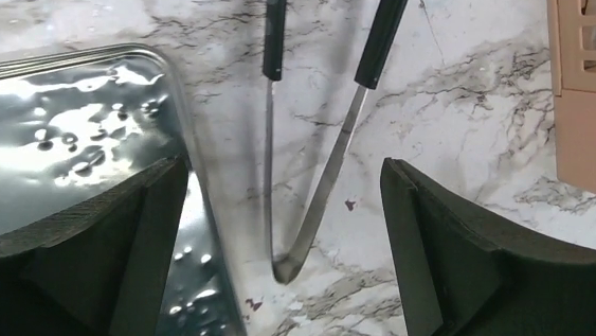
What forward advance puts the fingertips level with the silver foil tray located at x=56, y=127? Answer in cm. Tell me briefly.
3.6 cm forward.
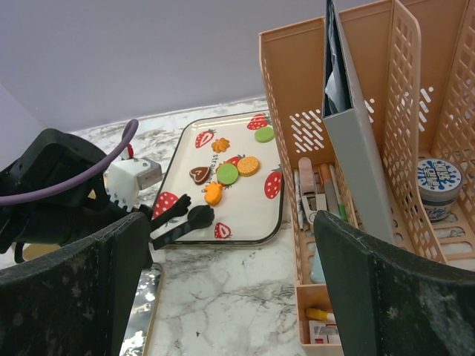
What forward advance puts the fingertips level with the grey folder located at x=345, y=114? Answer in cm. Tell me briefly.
6.3 cm forward.
